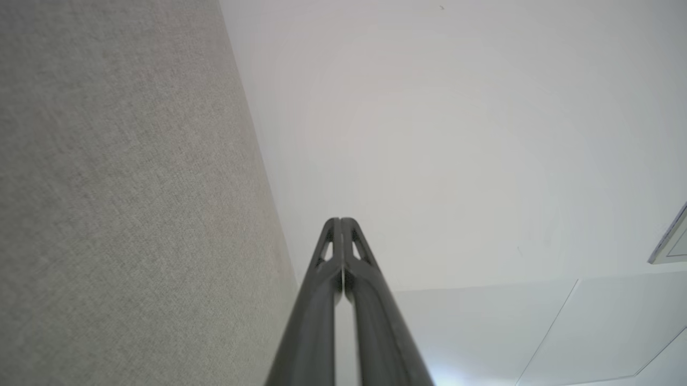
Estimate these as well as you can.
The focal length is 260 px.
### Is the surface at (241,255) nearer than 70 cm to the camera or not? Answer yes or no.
Yes

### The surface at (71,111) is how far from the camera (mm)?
Maybe 132 mm.

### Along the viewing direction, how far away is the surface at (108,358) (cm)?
14.2 cm, roughly.

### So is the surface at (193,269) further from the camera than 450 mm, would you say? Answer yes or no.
No

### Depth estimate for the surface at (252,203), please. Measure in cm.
It's about 34.5 cm away.

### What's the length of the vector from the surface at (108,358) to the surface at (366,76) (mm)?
That's roughly 512 mm.

